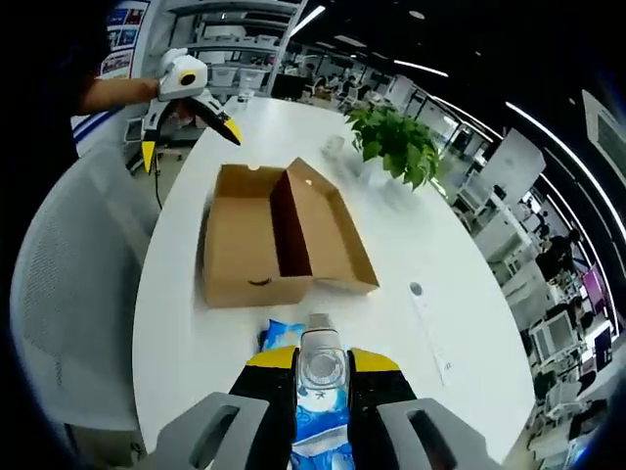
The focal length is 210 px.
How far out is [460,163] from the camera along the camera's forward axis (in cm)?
406.1

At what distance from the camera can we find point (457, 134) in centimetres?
397.4

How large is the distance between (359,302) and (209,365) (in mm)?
295

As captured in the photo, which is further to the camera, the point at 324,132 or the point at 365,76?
the point at 365,76

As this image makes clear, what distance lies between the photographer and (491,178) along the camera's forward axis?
3431 mm

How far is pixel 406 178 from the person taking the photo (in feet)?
2.15

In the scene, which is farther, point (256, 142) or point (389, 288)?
point (256, 142)

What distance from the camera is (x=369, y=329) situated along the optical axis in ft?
1.20

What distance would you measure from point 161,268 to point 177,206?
17.1 cm

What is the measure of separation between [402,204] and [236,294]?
670 mm

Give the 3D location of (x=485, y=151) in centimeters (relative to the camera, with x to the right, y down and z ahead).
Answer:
(410.2, -252.0, 353.5)

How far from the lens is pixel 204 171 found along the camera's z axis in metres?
0.49

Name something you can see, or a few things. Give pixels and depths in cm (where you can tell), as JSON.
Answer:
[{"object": "grey mesh chair", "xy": [78, 284]}, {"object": "potted green plant", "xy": [396, 142], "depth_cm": 55.7}, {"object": "blue soft pack", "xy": [318, 425], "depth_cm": 20.5}, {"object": "open brown cardboard shoe box", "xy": [284, 235], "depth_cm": 41.4}, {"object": "flat white bar", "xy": [430, 323], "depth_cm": 42.2}]

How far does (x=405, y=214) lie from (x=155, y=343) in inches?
30.42

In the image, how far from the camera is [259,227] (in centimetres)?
42.9

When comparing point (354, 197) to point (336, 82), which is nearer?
point (354, 197)

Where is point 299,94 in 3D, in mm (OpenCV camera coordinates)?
(-315, -2194, 2275)

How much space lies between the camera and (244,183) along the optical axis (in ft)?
1.45
